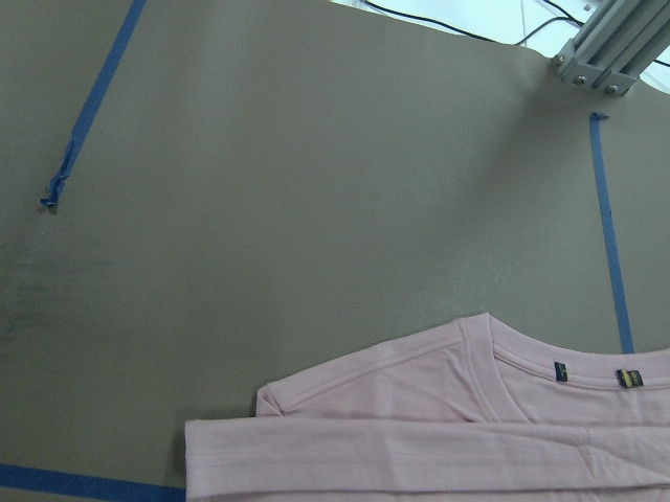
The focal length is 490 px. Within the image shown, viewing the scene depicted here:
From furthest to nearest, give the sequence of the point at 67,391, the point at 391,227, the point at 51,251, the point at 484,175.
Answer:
the point at 484,175 > the point at 391,227 > the point at 51,251 > the point at 67,391

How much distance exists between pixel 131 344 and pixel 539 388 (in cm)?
25.2

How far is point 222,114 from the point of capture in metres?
0.354

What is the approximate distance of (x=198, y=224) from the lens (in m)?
0.314

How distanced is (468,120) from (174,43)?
24.1cm

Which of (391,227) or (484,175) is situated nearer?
(391,227)

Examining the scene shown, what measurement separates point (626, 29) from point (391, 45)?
0.615 ft

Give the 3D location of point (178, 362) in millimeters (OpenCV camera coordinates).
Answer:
(-89, 61, 275)

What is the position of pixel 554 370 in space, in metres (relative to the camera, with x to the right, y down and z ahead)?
(0.144, 0.077, 0.321)

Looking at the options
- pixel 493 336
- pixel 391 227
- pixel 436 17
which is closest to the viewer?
pixel 493 336

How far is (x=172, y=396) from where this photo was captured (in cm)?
26.7

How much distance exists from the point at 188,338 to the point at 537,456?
22.0 centimetres

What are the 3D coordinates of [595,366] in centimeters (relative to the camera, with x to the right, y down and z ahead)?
(17.5, 7.6, 32.8)

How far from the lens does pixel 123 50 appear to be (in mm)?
360

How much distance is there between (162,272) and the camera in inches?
11.63

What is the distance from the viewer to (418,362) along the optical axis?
0.995ft

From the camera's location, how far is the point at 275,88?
375mm

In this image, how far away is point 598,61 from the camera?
0.418 m

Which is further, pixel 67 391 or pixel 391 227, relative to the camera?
pixel 391 227

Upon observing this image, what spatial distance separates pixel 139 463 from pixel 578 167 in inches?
15.13

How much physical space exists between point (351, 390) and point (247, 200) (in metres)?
0.142

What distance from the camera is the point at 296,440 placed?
0.268 meters

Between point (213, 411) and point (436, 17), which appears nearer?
point (213, 411)
